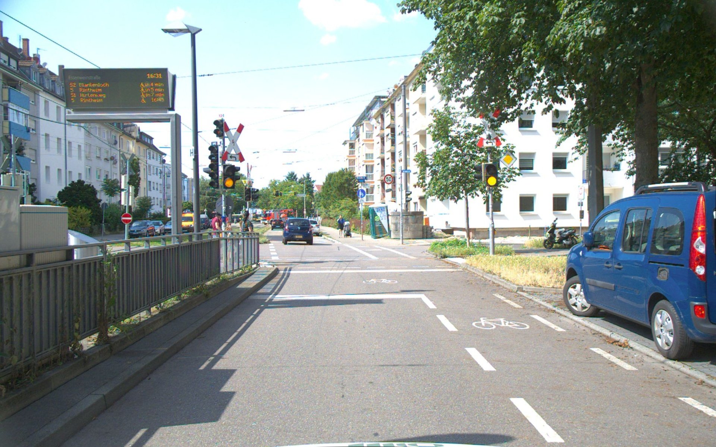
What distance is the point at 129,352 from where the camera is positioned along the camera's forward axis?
6171mm

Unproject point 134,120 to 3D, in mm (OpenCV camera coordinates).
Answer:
(-3682, -1521, 9642)

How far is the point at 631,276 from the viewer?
7.40 m

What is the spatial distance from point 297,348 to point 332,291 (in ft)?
17.1

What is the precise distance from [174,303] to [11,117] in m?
52.7

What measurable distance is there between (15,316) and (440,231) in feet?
137

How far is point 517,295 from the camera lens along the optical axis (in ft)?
38.0

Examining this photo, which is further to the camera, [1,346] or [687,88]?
[687,88]

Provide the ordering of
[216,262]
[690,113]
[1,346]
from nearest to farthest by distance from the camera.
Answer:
[1,346] < [216,262] < [690,113]

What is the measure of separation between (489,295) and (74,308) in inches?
312

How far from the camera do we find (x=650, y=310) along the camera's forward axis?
7066 millimetres

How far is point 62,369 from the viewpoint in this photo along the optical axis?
4974mm

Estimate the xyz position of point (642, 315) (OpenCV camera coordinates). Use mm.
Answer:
(3399, 1109, 7345)

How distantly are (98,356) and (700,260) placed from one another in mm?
5950

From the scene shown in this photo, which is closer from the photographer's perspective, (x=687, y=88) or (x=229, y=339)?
(x=229, y=339)

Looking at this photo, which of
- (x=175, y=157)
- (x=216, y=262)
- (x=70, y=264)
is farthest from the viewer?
(x=216, y=262)

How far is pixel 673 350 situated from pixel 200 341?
5391mm

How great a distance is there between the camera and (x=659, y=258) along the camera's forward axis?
677 centimetres

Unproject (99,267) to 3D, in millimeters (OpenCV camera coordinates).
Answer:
(-2646, 452, 6021)

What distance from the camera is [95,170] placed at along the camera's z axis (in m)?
77.3

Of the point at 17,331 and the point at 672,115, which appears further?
the point at 672,115

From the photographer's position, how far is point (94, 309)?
5.93 meters

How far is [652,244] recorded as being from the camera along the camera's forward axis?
691cm
